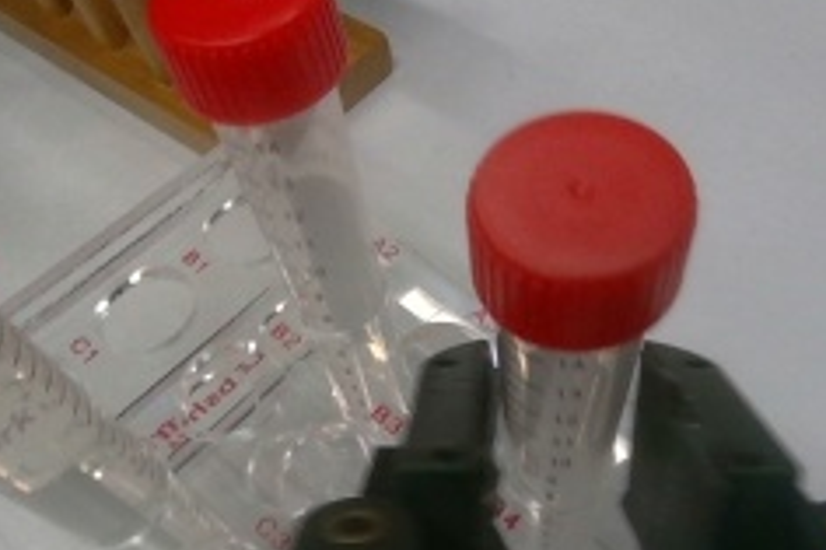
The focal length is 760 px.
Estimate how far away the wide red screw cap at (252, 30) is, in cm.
8.5
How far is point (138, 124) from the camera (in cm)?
25.6
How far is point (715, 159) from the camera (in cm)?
24.0
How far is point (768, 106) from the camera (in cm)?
25.1
